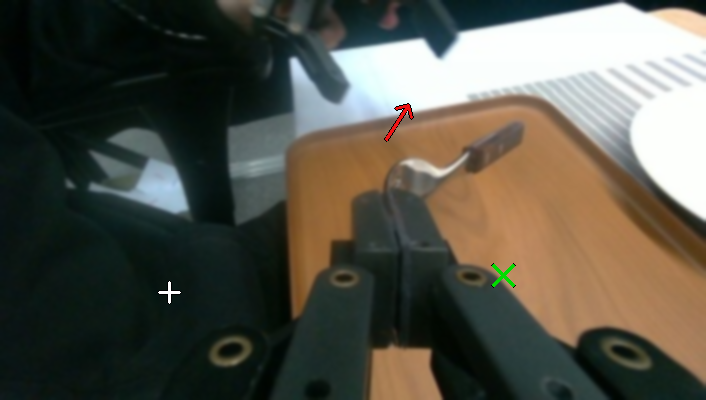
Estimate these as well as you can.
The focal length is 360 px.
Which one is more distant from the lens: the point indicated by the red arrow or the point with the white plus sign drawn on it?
the point indicated by the red arrow
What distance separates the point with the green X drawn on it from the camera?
0.239 m
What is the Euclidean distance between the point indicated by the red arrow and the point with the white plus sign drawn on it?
0.296 m
